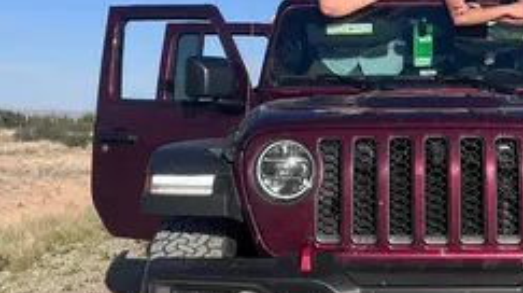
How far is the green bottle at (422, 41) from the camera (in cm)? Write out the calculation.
Edge pixels: (423, 20), (422, 68)
True size ≈ 25.1 cm
Apparent size = √((423 - 422)² + (68 - 20)²) = 48 px
Focal length ≈ 930 px
Depth = focal length × true size / apparent size = 930 × 25.1 / 48 = 486.3 cm
